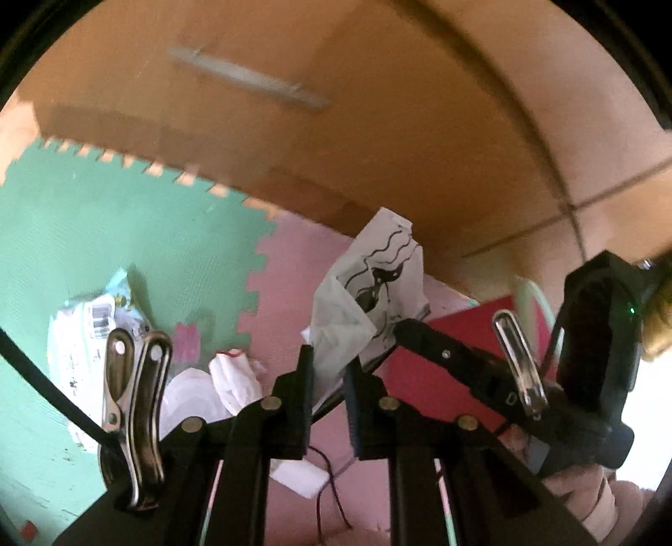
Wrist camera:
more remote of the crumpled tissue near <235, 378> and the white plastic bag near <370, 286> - the crumpled tissue
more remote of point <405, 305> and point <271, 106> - point <271, 106>
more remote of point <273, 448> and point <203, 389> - point <203, 389>
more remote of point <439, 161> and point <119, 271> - point <119, 271>
